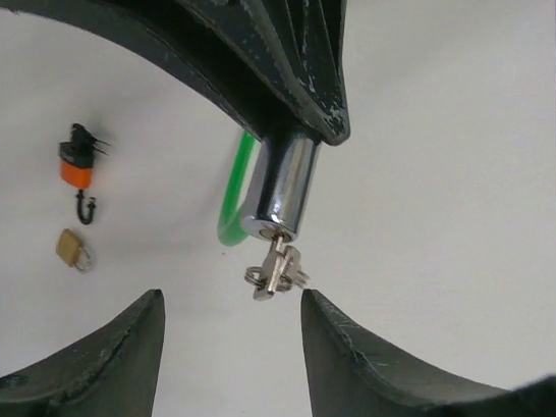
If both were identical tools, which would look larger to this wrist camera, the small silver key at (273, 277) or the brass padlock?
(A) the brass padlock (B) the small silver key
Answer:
B
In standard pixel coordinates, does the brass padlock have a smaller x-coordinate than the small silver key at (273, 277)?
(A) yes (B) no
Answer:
A
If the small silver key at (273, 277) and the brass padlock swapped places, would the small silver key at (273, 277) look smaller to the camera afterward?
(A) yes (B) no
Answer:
A
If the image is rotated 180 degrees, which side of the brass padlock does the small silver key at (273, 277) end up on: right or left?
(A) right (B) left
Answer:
B
